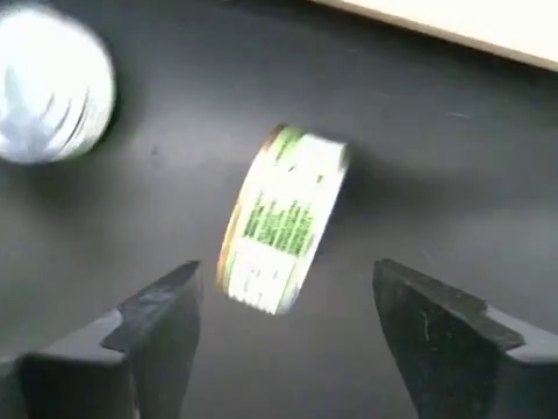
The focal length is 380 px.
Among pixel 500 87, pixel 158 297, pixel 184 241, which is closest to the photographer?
pixel 158 297

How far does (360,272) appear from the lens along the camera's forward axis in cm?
22.4

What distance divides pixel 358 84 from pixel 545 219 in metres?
0.119

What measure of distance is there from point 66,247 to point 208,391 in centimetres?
14.3

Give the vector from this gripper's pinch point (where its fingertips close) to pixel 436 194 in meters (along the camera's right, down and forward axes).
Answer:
(0.080, -0.027, 0.100)

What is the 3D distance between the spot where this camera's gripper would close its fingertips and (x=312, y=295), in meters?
0.128

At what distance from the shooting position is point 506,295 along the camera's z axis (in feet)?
0.690

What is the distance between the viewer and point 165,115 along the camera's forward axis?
0.762ft

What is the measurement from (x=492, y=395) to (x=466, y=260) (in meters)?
0.163

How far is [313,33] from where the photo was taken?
0.684 ft

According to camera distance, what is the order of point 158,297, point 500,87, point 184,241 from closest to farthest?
1. point 158,297
2. point 500,87
3. point 184,241

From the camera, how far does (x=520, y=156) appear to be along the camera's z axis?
0.199m

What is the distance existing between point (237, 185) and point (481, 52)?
14.6 cm

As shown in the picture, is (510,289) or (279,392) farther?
(279,392)

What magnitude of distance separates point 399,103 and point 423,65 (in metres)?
0.022

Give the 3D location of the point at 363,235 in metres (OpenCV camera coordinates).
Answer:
(0.048, 0.015, 0.220)

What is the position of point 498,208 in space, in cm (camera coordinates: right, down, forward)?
(11.5, 0.0, 20.4)

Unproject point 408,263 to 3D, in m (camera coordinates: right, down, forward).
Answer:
(0.073, 0.031, 0.218)

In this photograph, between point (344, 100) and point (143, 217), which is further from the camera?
point (143, 217)

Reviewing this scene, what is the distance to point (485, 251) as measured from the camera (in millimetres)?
209

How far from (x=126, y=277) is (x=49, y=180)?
3.44 inches

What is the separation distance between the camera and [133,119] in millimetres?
237

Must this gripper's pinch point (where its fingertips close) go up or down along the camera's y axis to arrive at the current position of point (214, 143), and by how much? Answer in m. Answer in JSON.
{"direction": "up", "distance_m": 0.059}

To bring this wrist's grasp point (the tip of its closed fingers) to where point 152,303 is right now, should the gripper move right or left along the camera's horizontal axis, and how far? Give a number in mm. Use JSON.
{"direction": "left", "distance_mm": 30}

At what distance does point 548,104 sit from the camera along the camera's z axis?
19.3 cm

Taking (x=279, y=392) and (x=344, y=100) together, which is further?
(x=279, y=392)

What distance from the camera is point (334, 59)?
0.208 metres
